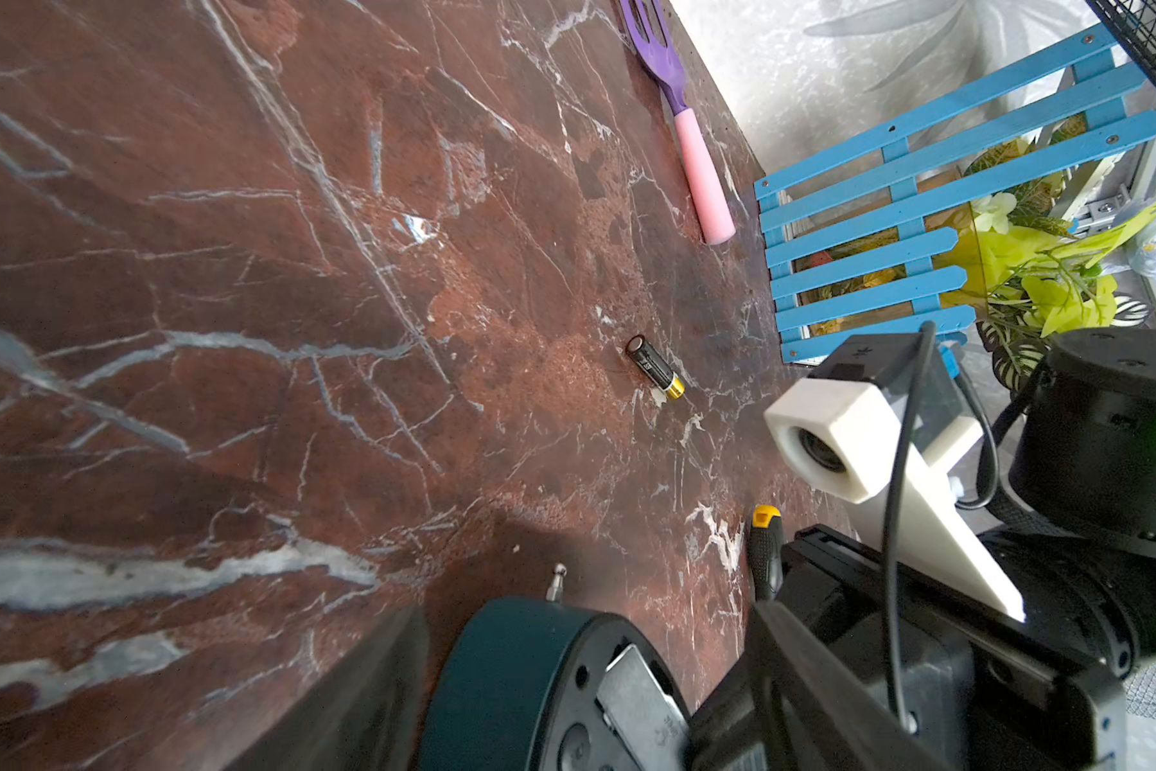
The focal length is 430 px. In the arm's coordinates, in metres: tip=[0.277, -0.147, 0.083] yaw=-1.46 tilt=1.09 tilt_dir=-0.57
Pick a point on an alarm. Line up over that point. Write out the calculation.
Alarm: pixel (502, 673)
Spot straight below the gripper: (410, 595)
Gap right in the picture ≈ 0.014 m
Gap up in the picture ≈ -0.019 m
Picture right, in the arm's axes = (cos(yaw), sin(yaw)) = (cos(-1.46), sin(-1.46)) = (0.111, -0.994)
Picture up, in the arm's axes = (-sin(yaw), cos(yaw)) = (0.994, 0.111)
Move = gap right · picture right + gap up · picture up = 0.014 · (0.111, -0.994) + (-0.019) · (0.994, 0.111) = (-0.017, -0.016) m
Goal = tip + move = (0.277, -0.147) + (-0.017, -0.016) = (0.260, -0.163) m
Distance to move = √((-0.017)² + (-0.016)²) = 0.023 m
Lined up before the move (within 0.02 m)? 0.023 ≥ 0.02, so no
